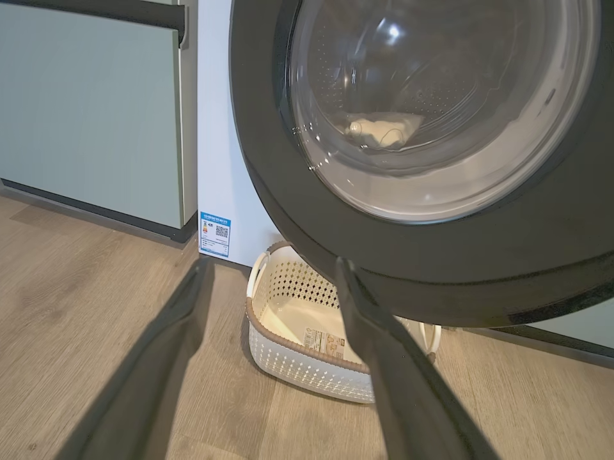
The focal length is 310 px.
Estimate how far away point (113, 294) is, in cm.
63.0
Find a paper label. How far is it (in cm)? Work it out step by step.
Position in the image: (318, 340)
Endpoints: (304, 337), (344, 348)
Span in the image = √((344 - 304)² + (348 - 337)²) = 41 px
Actual span ≈ 7.5 cm
Depth = focal length × actual span / span in the image = 310 × 7.5 / 41 = 56.7 cm
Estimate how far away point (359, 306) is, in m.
0.082
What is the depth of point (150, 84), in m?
0.485
